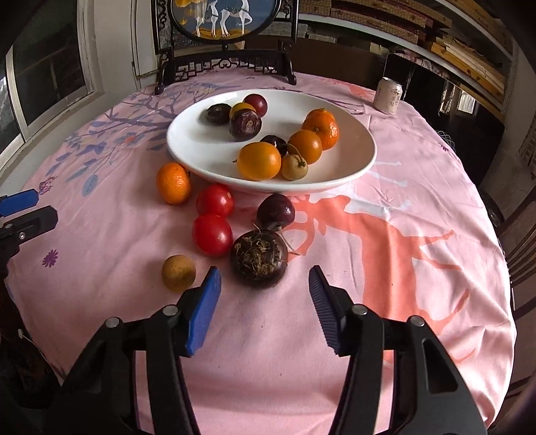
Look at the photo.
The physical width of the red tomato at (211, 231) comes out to 27 mm.
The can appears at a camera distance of 361 mm.
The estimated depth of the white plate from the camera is 231 mm.
